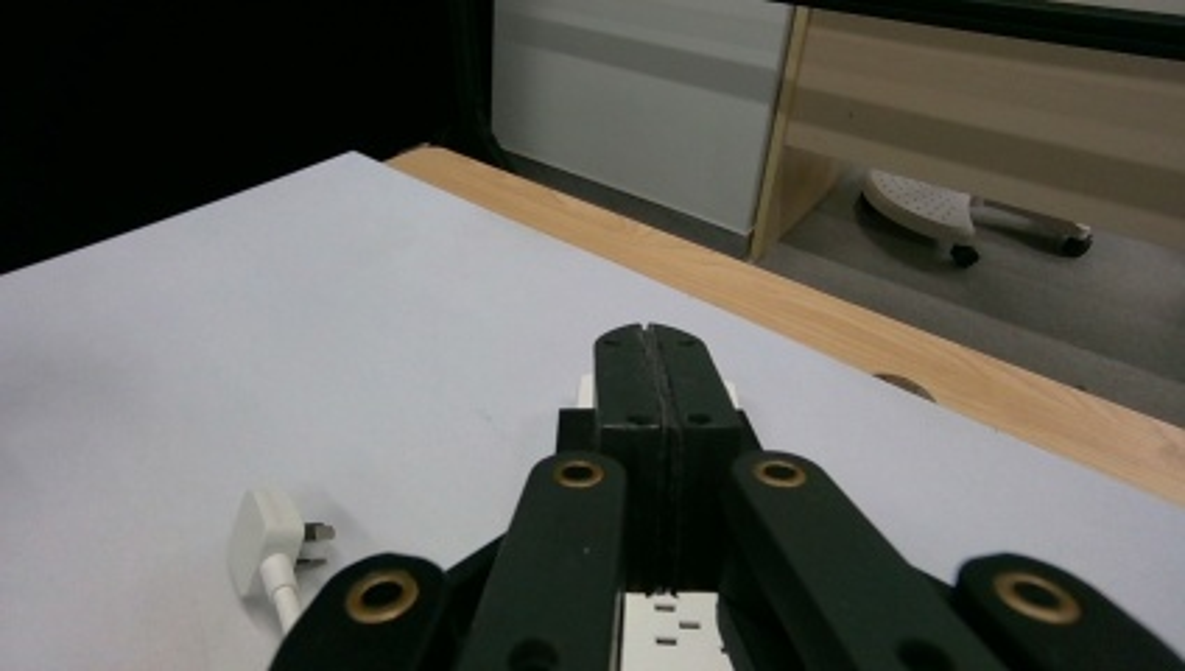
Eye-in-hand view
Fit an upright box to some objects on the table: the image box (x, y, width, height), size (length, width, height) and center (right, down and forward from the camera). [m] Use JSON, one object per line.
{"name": "white power plug", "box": [229, 489, 104, 143], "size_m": [0.055, 0.033, 0.037], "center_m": [-0.127, 0.094, 0.248]}

